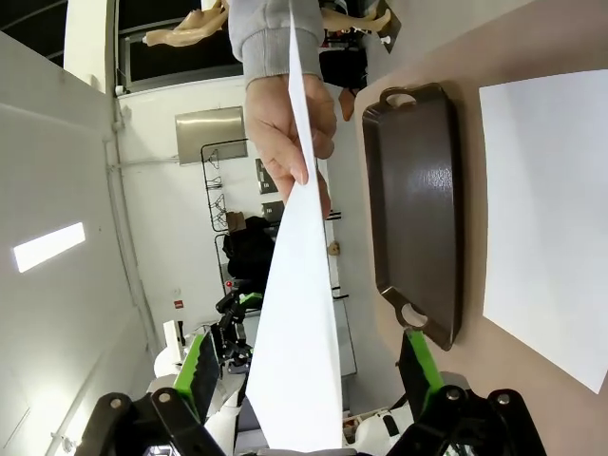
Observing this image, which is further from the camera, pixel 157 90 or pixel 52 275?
pixel 157 90

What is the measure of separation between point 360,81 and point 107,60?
123.47 inches

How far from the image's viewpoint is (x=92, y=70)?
3248mm

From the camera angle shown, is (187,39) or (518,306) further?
(187,39)

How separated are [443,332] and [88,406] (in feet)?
9.582

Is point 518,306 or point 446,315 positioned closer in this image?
point 518,306

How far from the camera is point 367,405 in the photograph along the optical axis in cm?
425.7

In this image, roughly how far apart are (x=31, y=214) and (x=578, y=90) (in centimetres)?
287.5

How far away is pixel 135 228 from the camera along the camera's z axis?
402.9 cm

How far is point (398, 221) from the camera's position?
63.9 centimetres

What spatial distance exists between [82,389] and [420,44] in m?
3.538

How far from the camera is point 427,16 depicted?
5.326 feet

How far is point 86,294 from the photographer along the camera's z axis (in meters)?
2.705

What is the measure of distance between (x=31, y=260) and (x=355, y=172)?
3.011 m

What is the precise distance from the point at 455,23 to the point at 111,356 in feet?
12.694

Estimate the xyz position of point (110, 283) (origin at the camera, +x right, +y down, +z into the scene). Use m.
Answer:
(-2.118, 0.487, 3.281)

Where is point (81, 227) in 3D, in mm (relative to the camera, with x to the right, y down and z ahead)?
(-2133, -105, 2767)

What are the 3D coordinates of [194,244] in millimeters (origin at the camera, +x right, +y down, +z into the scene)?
(-1422, 77, 4205)

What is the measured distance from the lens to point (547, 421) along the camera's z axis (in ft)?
0.957

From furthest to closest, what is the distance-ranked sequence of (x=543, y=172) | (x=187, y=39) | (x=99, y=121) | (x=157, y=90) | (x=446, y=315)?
(x=157, y=90), (x=99, y=121), (x=187, y=39), (x=446, y=315), (x=543, y=172)

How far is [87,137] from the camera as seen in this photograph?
301.3cm

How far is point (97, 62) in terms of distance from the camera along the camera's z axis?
3.236 meters

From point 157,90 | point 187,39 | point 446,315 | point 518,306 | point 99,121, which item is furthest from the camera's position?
point 157,90
